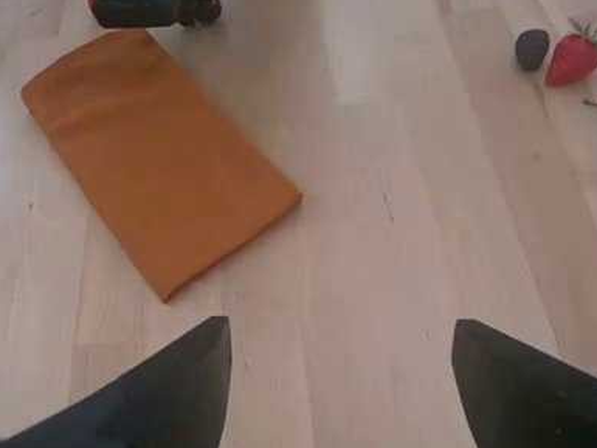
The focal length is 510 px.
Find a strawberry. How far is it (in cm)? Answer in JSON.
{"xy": [582, 48], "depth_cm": 34.2}
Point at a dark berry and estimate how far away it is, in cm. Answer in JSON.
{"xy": [534, 39], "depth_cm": 36.1}
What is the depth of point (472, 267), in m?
0.304
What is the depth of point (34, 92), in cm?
39.7
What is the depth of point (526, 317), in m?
0.286
